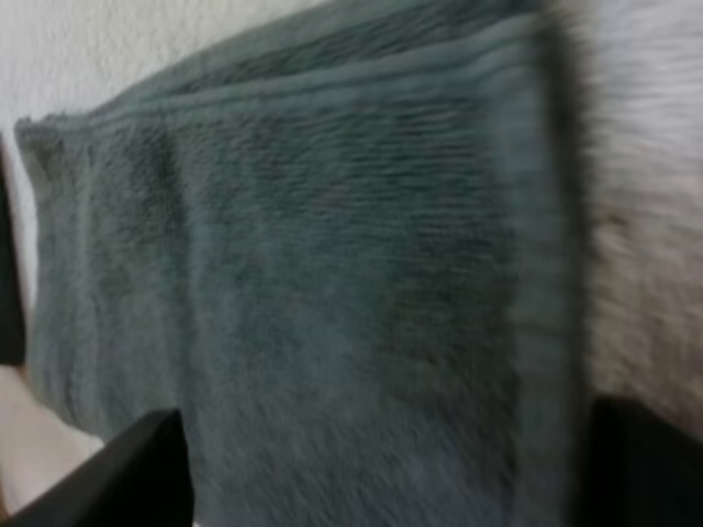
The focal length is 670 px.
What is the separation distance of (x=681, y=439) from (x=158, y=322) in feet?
0.51

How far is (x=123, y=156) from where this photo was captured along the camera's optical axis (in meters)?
0.20

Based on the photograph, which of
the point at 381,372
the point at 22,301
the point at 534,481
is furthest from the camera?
the point at 22,301

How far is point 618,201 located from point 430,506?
6.8 centimetres

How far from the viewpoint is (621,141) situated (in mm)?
103

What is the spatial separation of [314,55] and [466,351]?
0.217 ft

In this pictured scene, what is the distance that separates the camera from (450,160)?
0.13 m

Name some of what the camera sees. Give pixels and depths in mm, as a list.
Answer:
- towel (331, 276): 140 mm

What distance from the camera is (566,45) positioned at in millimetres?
107

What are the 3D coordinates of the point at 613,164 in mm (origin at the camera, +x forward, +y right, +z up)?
(105, 39, 17)

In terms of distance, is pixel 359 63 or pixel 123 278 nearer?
pixel 359 63

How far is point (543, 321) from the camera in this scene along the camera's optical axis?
0.12 meters

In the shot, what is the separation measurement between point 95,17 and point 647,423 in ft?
0.77

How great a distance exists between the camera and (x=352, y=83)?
0.13 m

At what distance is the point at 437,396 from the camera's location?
122mm

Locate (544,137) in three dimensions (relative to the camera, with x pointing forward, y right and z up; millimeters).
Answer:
(113, 31, 23)

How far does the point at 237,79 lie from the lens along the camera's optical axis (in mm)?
152
